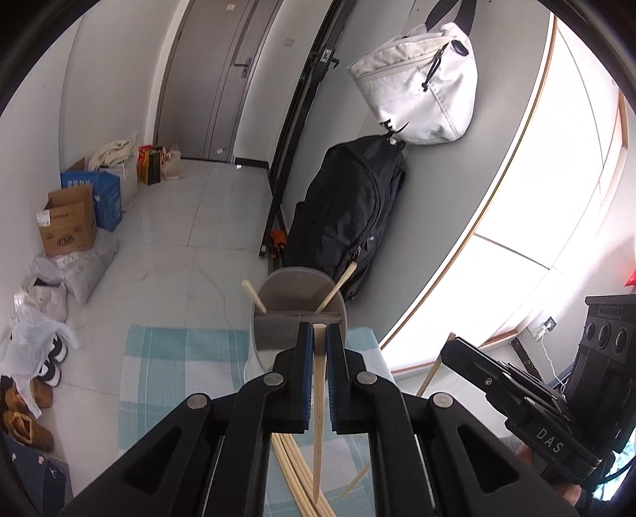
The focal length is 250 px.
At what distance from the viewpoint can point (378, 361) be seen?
1.387 feet

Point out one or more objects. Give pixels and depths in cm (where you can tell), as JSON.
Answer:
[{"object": "single wooden chopstick", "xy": [318, 402]}, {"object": "black backpack", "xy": [350, 211], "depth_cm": 46.5}, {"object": "teal checked cloth", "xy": [179, 358], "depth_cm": 30.6}, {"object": "white bag", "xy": [421, 80], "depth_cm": 26.7}]

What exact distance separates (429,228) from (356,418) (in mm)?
444

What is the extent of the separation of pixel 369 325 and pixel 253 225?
103.8cm

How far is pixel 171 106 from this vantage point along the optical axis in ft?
5.144

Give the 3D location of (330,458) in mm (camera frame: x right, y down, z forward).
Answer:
(17, 254, 263)

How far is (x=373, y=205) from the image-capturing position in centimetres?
44.5

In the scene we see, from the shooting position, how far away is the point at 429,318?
21.48 inches

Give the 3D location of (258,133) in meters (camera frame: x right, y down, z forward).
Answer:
(-0.558, -1.308, 2.020)

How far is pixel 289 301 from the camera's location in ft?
0.942

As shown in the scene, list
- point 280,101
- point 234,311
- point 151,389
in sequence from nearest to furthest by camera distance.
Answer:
point 151,389 < point 234,311 < point 280,101

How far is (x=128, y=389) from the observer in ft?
0.760

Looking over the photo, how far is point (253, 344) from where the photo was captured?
23.6cm

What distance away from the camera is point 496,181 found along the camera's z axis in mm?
302

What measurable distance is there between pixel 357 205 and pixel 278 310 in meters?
0.273

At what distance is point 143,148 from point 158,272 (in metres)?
1.115

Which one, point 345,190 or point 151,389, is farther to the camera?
point 345,190

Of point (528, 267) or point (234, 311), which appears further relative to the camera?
point (234, 311)
